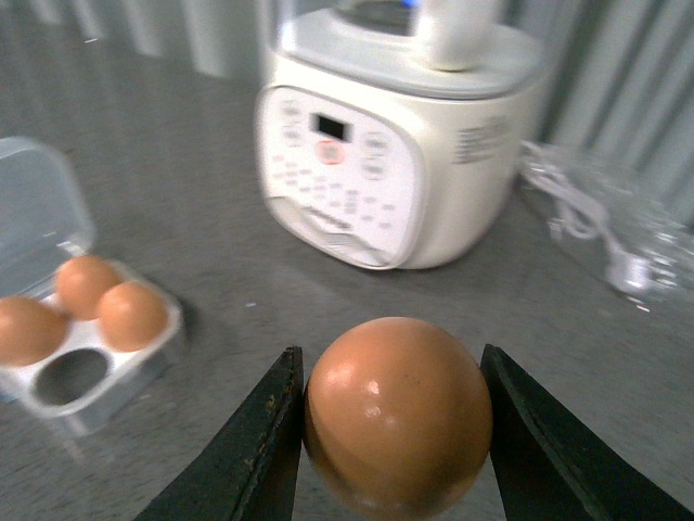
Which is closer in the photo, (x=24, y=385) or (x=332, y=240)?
(x=24, y=385)

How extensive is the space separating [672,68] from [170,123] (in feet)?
1.86

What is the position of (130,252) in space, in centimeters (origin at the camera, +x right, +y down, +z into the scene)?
(-19.6, -1.2, 38.7)

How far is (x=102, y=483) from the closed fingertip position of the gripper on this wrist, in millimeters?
231

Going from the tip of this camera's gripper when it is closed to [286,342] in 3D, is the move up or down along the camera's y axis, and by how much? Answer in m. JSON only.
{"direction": "down", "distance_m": 0.035}

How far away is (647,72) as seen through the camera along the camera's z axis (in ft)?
1.32

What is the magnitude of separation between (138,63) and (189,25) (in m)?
0.12

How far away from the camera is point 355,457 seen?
0.08 meters

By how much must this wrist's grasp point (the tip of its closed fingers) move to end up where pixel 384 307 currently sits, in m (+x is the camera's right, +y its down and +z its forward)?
(0.022, 0.012, 0.252)

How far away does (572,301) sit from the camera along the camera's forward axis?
1.215 feet

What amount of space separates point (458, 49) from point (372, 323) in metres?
0.23

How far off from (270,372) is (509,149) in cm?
28.4

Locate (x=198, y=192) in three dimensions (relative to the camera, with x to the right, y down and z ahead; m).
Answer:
(-0.159, -0.078, 0.461)

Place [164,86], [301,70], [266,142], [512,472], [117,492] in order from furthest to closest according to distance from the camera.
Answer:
[164,86]
[266,142]
[301,70]
[117,492]
[512,472]

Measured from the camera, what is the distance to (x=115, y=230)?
0.41 meters

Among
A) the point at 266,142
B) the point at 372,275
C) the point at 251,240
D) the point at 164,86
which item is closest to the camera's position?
the point at 266,142

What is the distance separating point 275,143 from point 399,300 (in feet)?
0.53

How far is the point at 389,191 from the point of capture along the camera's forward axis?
0.976 feet

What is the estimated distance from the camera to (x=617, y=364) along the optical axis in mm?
325

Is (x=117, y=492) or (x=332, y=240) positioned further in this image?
(x=332, y=240)

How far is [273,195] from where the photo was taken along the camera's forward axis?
0.37 meters

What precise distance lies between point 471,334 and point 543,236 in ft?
0.53

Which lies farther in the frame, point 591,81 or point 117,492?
point 591,81

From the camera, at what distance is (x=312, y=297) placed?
0.36 metres

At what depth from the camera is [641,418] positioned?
0.29 meters

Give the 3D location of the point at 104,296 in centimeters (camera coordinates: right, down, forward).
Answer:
(-15.6, 2.0, 27.5)

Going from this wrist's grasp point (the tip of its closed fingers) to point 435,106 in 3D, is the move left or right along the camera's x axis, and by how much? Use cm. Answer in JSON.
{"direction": "right", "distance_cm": 4.5}
